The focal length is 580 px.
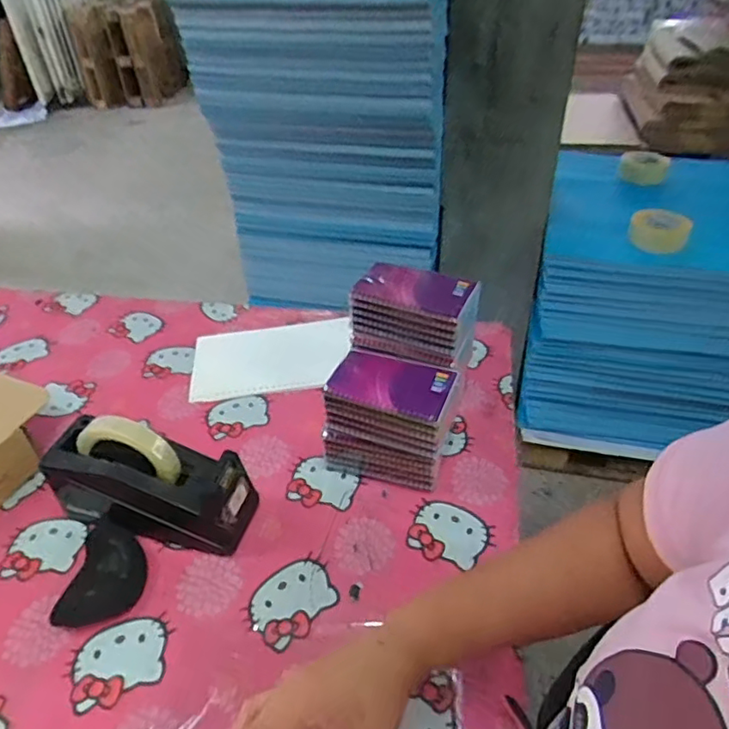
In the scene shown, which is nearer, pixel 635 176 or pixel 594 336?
pixel 594 336

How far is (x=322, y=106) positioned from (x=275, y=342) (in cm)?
73.1

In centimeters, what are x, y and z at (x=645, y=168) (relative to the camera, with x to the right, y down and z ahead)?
(81.7, -56.9, 168.4)

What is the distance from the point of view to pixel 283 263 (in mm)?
1690

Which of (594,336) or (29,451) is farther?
(594,336)

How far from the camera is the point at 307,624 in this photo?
54.1 cm

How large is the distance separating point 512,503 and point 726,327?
41.23 inches

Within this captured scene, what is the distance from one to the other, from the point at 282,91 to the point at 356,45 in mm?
219

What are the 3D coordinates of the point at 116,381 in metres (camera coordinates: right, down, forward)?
(-0.352, 0.024, 0.821)

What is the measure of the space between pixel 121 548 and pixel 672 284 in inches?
50.55

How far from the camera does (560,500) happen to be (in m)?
1.677

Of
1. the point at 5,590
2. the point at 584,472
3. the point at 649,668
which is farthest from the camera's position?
the point at 584,472

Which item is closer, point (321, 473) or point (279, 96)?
point (321, 473)

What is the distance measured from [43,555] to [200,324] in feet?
1.375

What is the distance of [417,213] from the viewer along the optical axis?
58.87 inches

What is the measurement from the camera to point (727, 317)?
1.355m

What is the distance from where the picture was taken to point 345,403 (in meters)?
0.613

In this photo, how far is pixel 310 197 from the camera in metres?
1.519

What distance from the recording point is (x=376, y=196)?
57.82 inches

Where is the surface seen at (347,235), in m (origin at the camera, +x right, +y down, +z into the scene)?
(-0.045, -0.346, 1.546)

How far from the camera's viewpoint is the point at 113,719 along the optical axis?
48.5cm

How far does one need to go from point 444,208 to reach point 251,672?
1271 millimetres

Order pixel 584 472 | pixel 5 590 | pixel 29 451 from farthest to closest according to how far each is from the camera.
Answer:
pixel 584 472
pixel 29 451
pixel 5 590
